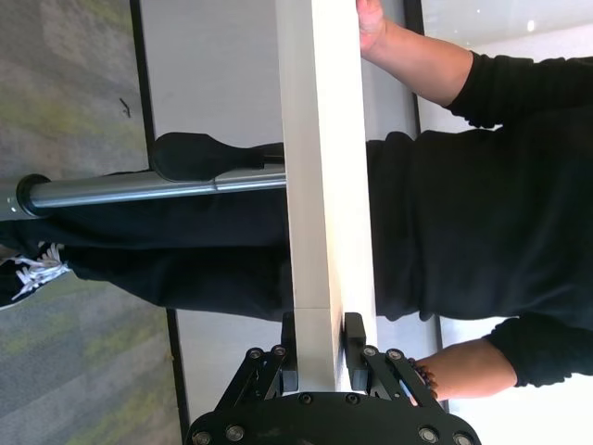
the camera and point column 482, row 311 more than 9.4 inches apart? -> Yep
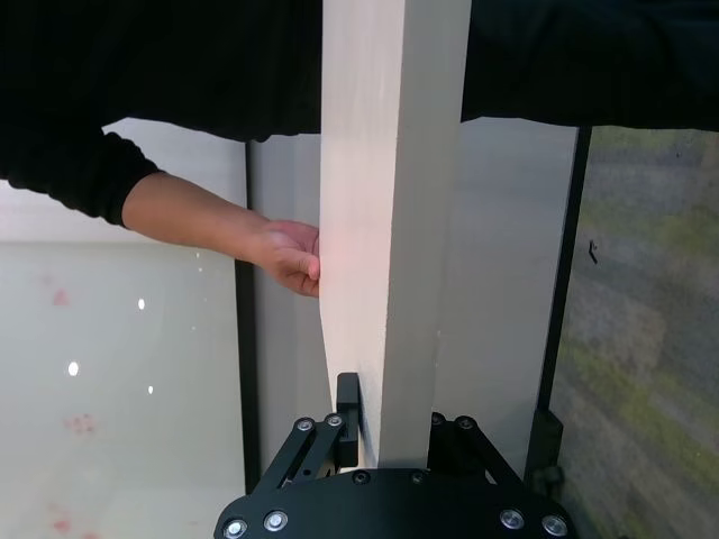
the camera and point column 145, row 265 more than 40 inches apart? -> Yep
